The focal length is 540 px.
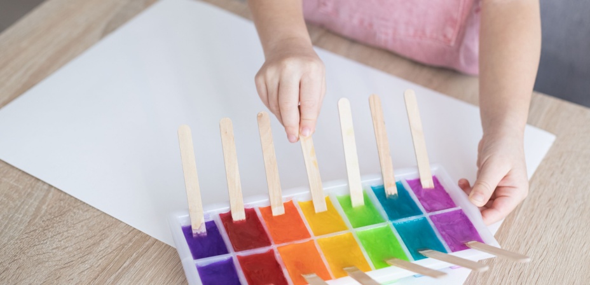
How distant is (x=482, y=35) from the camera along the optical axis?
0.83 meters

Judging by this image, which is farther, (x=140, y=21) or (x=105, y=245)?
(x=140, y=21)

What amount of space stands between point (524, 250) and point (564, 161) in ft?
0.61

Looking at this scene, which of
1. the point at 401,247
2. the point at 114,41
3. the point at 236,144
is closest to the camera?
the point at 401,247

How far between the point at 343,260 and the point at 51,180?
1.24 feet

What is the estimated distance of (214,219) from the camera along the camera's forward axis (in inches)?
22.8

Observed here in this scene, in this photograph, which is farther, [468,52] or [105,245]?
[468,52]

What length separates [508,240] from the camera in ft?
2.16

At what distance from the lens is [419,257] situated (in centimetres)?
56

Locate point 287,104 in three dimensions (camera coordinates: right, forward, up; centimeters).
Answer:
(-1, 63, 4)

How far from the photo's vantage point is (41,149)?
2.33ft

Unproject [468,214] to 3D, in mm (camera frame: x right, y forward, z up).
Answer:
(196, 613, -81)

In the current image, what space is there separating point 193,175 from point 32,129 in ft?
1.01

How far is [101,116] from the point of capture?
2.53 ft

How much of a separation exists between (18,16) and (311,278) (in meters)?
1.74

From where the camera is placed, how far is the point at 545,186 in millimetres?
725

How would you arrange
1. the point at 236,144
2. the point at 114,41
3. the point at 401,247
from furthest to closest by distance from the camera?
the point at 114,41 → the point at 236,144 → the point at 401,247

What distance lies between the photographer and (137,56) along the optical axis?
879 millimetres

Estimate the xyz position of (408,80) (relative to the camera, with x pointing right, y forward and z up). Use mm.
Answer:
(187, 899, 102)

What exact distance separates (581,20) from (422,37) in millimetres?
511

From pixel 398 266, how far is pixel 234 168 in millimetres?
199

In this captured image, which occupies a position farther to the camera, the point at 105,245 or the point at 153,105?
the point at 153,105

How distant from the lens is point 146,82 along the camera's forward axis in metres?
0.84
